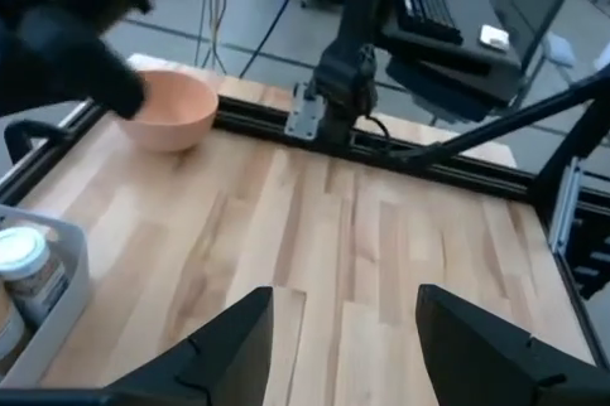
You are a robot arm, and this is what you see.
**Question:** Suppose a sheet of paper hides the photo's left half. Would most of the white-lidded jar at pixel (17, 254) be hidden?
**Answer:** Yes.

**Question:** In the camera image, which side of the white-lidded jar, left or right, is the one farther from the gripper?
**Answer:** Left.

